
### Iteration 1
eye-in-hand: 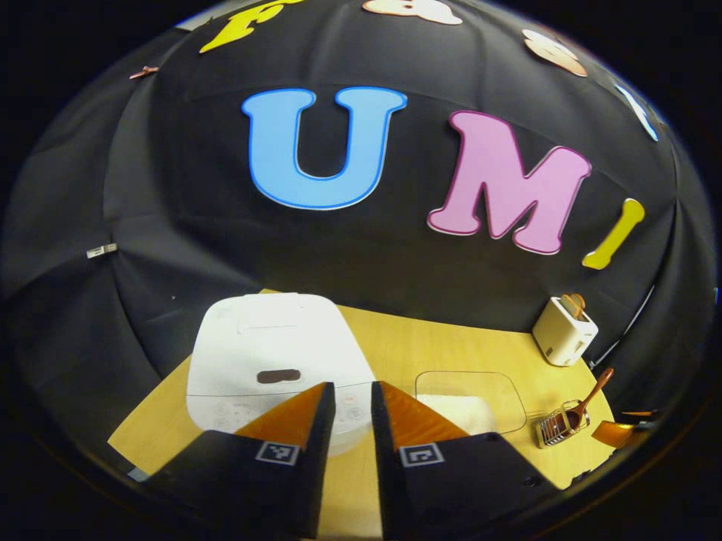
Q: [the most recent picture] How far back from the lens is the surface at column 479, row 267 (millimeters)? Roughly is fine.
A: about 531 millimeters

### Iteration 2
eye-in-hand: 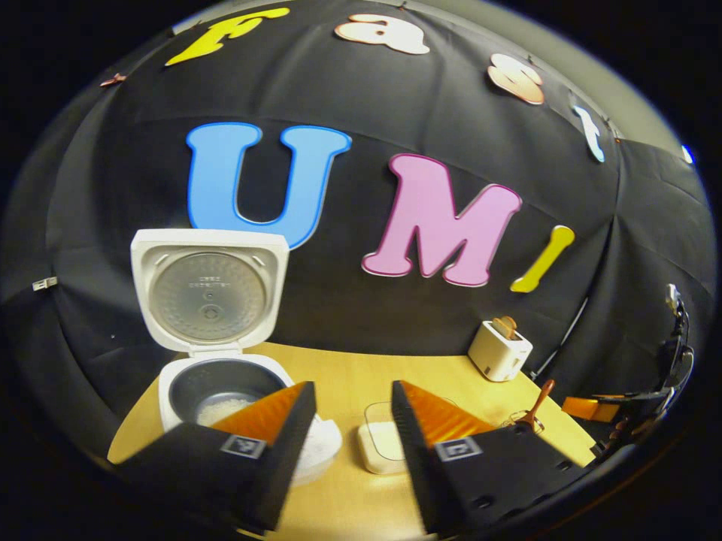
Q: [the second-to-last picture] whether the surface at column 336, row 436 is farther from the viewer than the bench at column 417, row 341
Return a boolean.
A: false
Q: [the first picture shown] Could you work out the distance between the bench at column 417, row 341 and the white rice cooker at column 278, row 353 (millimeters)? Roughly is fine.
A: about 445 millimeters
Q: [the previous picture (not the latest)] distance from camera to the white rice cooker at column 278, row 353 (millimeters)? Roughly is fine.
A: about 267 millimeters
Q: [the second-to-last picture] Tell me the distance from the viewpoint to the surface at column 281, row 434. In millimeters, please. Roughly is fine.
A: about 71 millimeters
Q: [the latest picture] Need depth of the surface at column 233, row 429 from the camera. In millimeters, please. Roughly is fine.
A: about 72 millimeters
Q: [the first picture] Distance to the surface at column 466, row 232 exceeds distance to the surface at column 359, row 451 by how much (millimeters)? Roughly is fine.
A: about 184 millimeters
